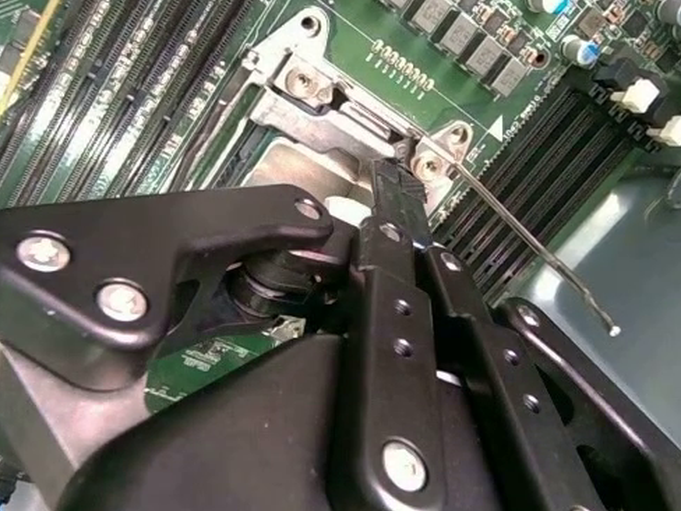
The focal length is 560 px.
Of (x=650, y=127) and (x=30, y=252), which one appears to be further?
(x=650, y=127)

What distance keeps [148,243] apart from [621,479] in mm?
90

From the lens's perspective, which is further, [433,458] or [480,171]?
[480,171]

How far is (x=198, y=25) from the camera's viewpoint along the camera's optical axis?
13.6cm

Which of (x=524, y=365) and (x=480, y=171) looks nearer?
(x=524, y=365)

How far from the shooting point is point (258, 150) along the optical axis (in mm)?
152

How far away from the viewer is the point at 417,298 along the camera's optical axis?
4.09 inches

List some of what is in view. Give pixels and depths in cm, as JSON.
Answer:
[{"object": "thin locking lever", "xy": [511, 219], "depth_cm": 18.2}]

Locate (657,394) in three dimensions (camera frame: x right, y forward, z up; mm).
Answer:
(88, 154, -39)

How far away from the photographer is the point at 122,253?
78mm

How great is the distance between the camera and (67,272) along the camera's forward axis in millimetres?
71

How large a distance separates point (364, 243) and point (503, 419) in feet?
0.15

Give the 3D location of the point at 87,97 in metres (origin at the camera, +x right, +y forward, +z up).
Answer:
(-0.064, 0.138, 0.040)

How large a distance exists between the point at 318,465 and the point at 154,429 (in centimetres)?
2.0

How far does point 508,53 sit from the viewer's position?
6.08 inches

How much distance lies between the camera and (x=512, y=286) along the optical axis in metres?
0.20

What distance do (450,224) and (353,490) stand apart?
130 millimetres

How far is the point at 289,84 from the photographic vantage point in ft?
0.47
